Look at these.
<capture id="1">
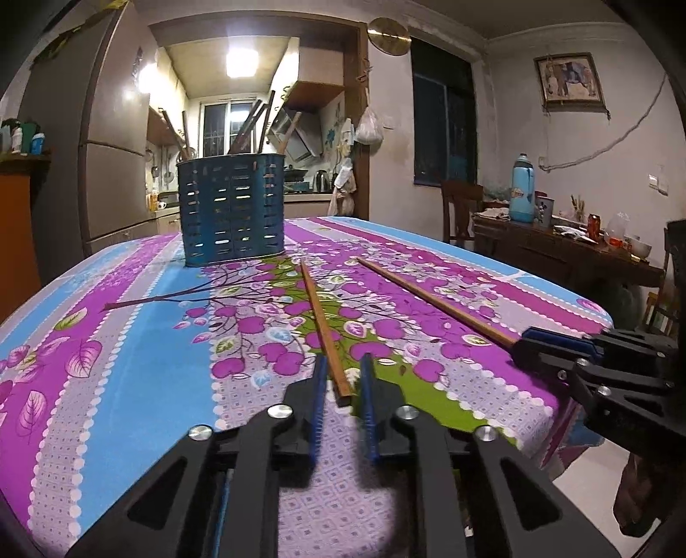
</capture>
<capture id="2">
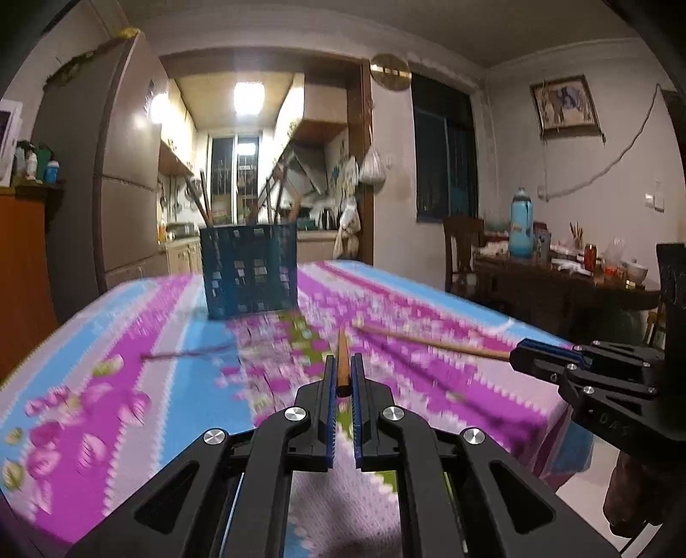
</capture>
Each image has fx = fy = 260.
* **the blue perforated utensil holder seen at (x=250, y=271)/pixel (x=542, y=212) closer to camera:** the blue perforated utensil holder seen at (x=250, y=271)
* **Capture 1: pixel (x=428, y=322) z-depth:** 18.6 centimeters
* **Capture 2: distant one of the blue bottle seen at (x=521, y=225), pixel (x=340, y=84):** pixel (x=340, y=84)
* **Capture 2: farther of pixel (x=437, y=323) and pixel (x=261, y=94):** pixel (x=261, y=94)
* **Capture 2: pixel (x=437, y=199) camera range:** 193.5 centimeters
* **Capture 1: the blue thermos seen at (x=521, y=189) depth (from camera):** 99.7 centimeters
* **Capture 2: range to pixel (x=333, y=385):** 9.6 centimeters
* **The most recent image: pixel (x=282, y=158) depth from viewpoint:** 253.0 centimeters
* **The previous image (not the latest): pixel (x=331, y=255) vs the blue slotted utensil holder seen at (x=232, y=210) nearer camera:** the blue slotted utensil holder seen at (x=232, y=210)
